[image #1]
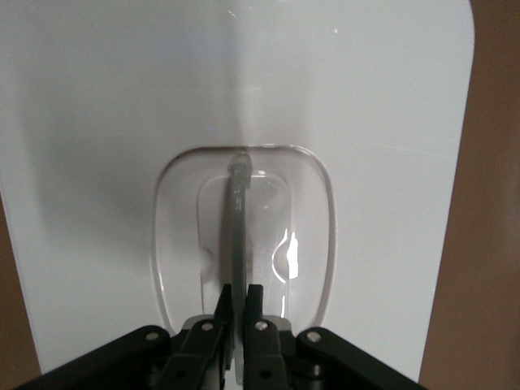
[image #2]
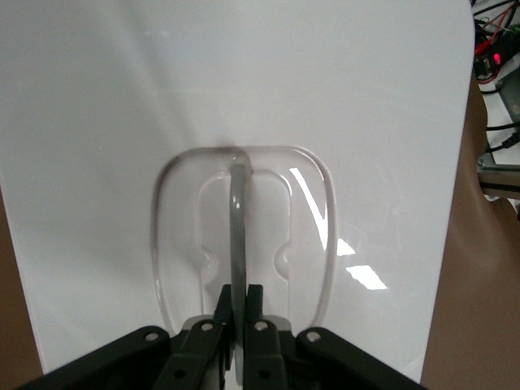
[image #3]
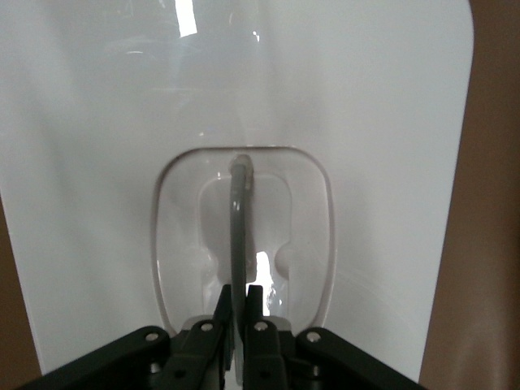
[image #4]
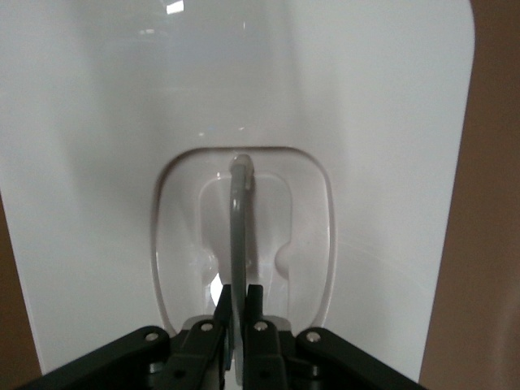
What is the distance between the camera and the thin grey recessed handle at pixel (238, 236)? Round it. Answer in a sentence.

The depth is 7 in.

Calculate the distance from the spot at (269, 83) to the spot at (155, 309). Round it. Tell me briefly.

Straight line: 6 in.

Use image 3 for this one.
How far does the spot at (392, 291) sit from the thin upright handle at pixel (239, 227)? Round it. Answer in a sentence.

They're about 5 in apart.

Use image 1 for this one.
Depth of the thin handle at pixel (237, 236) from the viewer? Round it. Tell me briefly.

6 in.

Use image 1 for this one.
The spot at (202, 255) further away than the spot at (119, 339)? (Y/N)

Y

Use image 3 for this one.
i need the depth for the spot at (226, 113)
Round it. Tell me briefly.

7 in, roughly.

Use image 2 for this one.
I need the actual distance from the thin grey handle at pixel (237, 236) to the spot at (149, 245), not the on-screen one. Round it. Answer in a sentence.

That's roughly 3 in.

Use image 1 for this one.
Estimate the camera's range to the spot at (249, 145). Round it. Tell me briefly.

8 in.

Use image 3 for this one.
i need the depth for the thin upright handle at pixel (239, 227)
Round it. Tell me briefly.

6 in from the camera.

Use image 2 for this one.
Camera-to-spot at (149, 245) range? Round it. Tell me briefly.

7 in from the camera.

